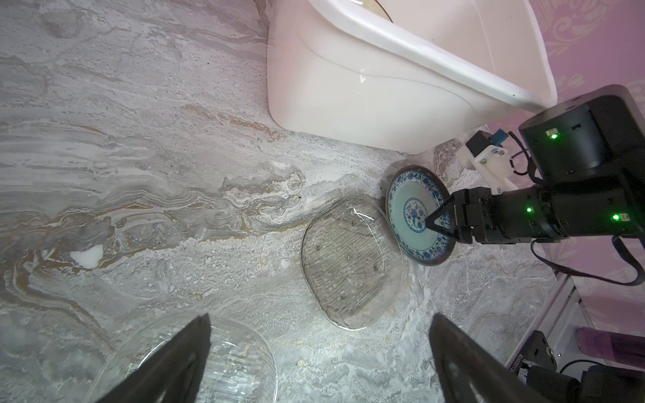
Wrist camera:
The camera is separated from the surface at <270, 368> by 237mm.
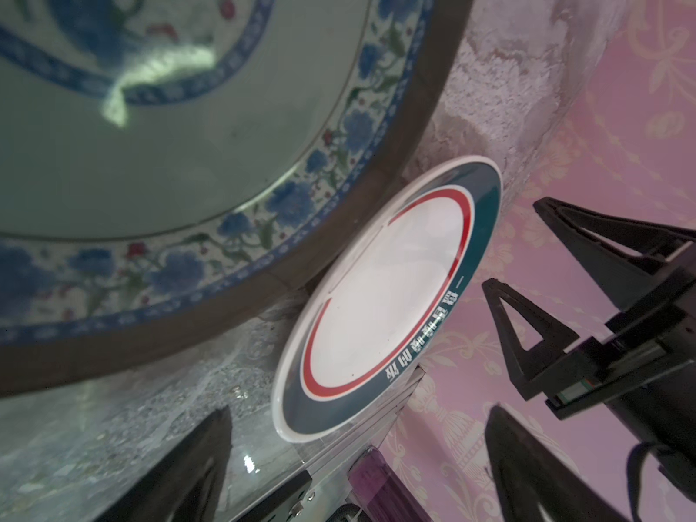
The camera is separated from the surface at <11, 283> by 54mm.
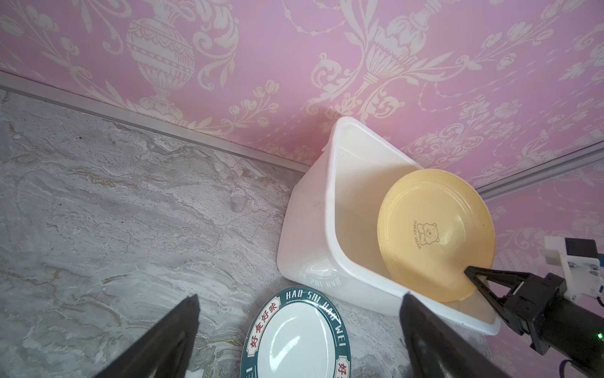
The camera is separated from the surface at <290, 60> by 302mm.
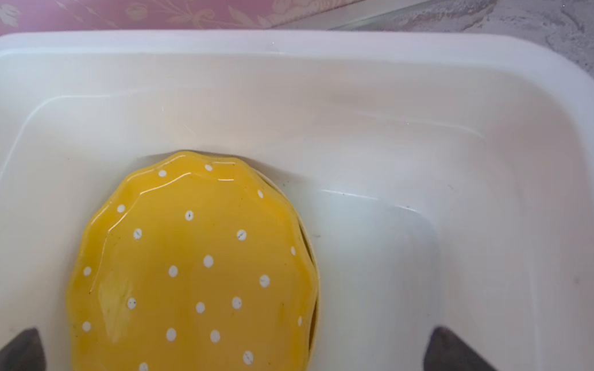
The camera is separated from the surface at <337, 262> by 321mm.
